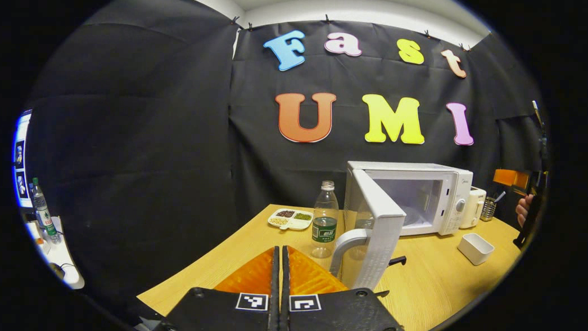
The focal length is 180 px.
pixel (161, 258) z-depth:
55.0 cm.
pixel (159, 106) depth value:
55.2 cm.
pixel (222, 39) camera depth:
73.0 cm.
